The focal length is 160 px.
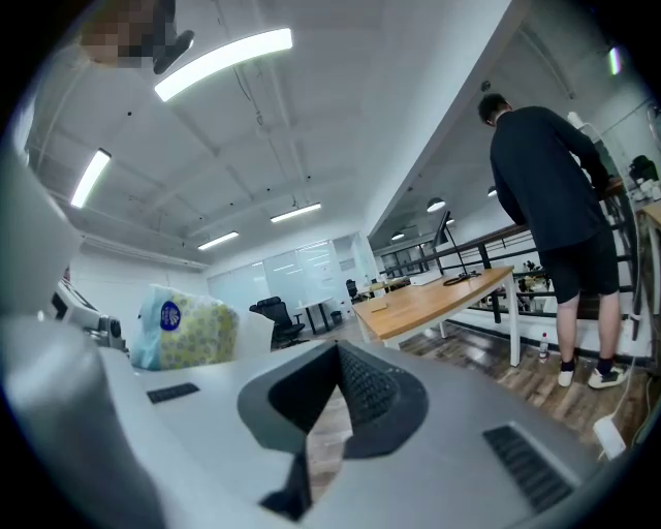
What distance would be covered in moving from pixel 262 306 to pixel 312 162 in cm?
350.2

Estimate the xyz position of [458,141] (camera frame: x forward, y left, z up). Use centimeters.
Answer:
(243.0, -278.9, 279.2)

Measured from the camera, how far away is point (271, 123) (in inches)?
78.76

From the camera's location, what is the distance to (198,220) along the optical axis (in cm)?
357.0

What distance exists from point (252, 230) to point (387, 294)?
4.734 metres

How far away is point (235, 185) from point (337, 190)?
264.5 cm

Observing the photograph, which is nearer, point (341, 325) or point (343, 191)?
point (341, 325)

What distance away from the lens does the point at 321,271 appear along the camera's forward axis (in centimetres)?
452.3

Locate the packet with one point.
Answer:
(184, 329)

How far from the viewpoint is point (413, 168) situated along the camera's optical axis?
5.775ft

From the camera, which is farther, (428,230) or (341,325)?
(428,230)

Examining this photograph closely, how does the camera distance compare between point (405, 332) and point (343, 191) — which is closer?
point (405, 332)

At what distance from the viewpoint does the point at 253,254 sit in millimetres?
4600

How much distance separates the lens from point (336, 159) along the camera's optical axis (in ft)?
10.814

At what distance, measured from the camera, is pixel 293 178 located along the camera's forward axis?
3.525 metres

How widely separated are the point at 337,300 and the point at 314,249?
5.361 ft

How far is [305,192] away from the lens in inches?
152.22

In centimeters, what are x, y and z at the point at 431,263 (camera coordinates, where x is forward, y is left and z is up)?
(785.4, -530.8, -1.0)
